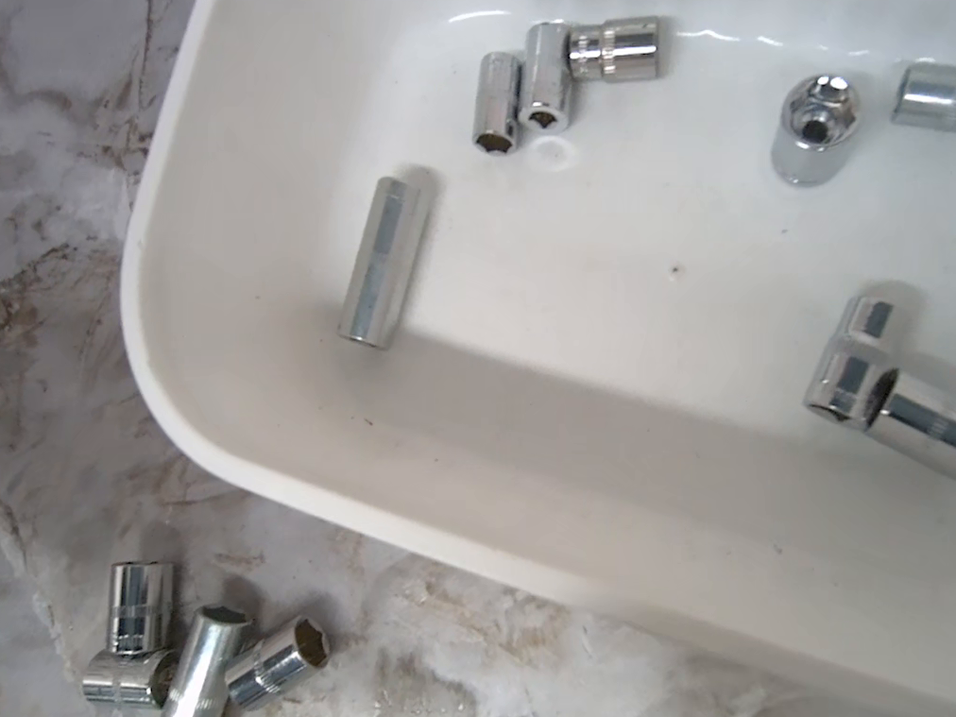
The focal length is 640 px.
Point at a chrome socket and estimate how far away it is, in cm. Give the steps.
Location: (817, 123)
Endpoints: (780, 121), (853, 139)
Apparent size = sqrt((853 - 780)^2 + (139 - 121)^2) = 75 px
Real size: about 1.9 cm
Depth = focal length * real size / apparent size = 640 * 1.9 / 75 = 16.2 cm
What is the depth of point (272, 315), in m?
0.185
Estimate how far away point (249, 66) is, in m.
0.166
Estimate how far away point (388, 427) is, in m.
0.200
